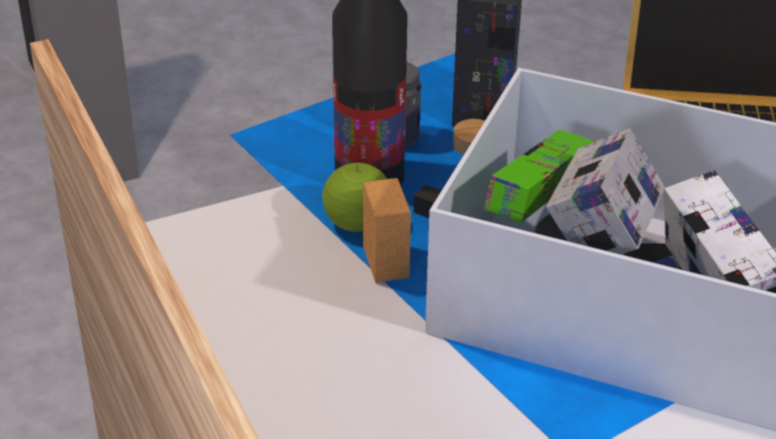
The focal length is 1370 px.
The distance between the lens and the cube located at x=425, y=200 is 166 centimeters.
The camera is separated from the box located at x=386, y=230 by 153 centimeters.
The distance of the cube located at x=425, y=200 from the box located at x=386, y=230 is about 14 centimeters.
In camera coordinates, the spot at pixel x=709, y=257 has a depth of 145 centimeters.
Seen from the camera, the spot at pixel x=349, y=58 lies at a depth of 159 centimeters.
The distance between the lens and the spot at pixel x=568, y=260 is 137 centimeters.
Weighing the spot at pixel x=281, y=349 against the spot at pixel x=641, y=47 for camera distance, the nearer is the spot at pixel x=281, y=349.
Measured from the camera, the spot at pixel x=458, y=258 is 143 centimeters away.
